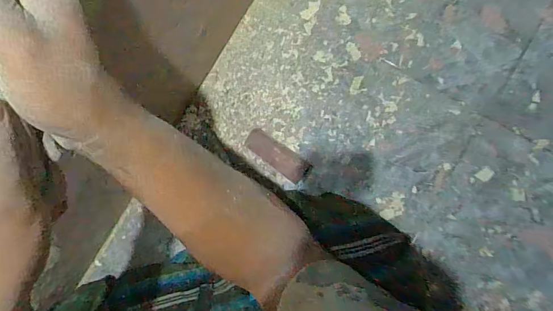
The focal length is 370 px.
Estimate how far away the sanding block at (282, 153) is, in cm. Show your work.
Edges: (248, 134), (305, 176)
Real size: about 10.8 cm
Size in pixels = sqrt((305 - 248)^2 + (176 - 134)^2) = 71 px
Distance = focal length * real size / size in pixels = 370 * 10.8 / 71 = 56.3 cm
